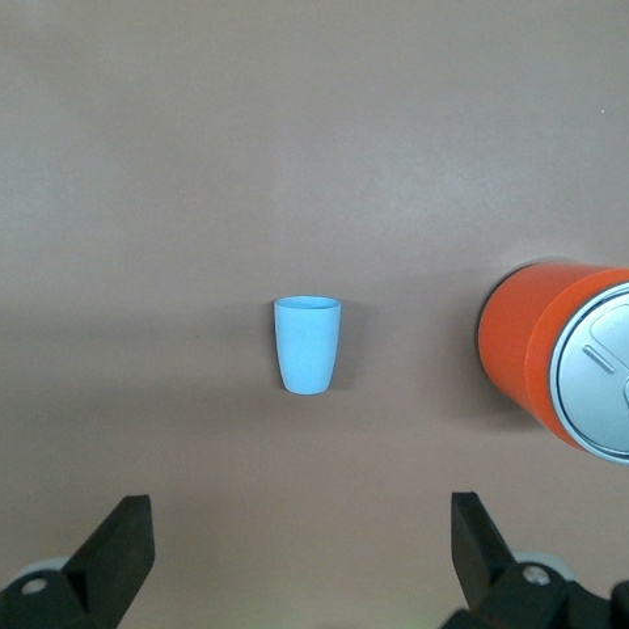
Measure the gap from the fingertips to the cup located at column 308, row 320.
40.7 cm.
